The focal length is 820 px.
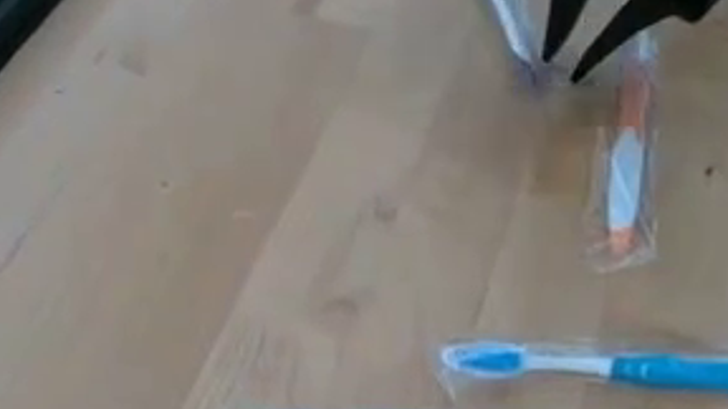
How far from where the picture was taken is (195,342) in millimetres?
312

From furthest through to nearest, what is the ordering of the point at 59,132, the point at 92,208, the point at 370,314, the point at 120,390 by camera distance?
the point at 59,132 → the point at 92,208 → the point at 370,314 → the point at 120,390

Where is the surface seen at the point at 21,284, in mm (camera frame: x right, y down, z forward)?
(-135, 32, 328)

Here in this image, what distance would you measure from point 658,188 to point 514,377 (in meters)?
0.121

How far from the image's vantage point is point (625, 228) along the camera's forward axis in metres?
0.349

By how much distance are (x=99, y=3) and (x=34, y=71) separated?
0.181 ft

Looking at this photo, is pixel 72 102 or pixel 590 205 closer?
pixel 590 205

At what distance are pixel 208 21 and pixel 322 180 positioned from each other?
0.120 metres

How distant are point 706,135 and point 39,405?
0.312 metres

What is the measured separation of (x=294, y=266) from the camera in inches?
13.20

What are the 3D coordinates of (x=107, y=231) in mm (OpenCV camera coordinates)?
(-106, 12, 345)

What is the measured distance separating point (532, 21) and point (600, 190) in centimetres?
11.5

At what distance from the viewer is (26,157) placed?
37.0cm

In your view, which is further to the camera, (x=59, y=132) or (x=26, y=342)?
(x=59, y=132)

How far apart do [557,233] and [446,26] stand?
0.454 ft

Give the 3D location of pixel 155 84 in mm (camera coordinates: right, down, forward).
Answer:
(-98, -55, 400)

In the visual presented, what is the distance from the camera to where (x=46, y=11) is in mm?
427

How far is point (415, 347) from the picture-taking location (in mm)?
312

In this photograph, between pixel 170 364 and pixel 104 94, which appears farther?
pixel 104 94

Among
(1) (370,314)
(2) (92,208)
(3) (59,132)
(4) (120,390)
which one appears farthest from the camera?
(3) (59,132)

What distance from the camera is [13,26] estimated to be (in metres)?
0.410

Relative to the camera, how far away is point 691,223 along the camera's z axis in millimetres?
352

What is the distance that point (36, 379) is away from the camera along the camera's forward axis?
0.988 ft
